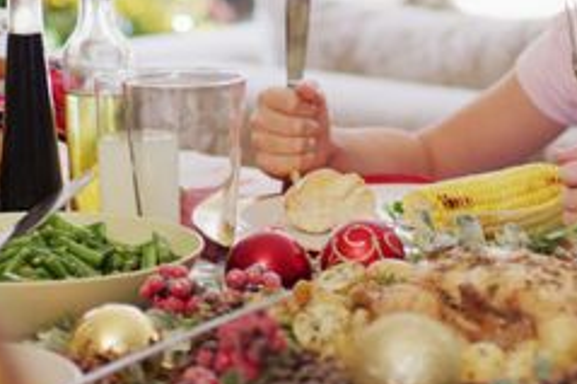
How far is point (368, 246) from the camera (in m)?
1.47
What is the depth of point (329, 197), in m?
1.66
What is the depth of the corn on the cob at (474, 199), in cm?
165.0
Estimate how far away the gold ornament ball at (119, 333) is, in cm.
122.7
